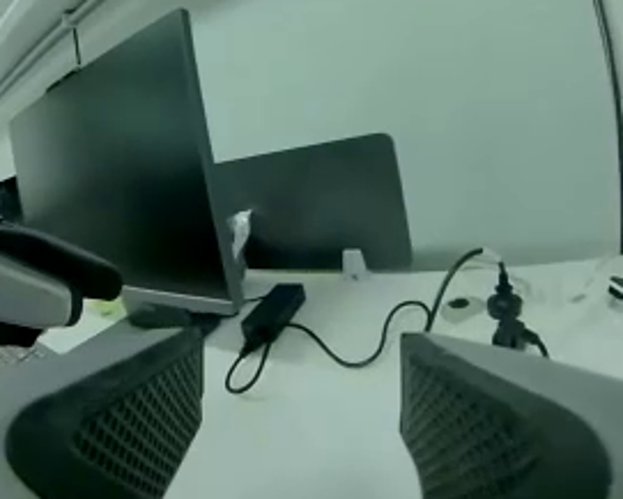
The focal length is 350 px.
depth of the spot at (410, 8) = 64 cm
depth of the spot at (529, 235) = 72 cm
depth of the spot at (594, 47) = 51 cm
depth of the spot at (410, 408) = 10 cm
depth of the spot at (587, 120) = 57 cm
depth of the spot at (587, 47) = 51 cm
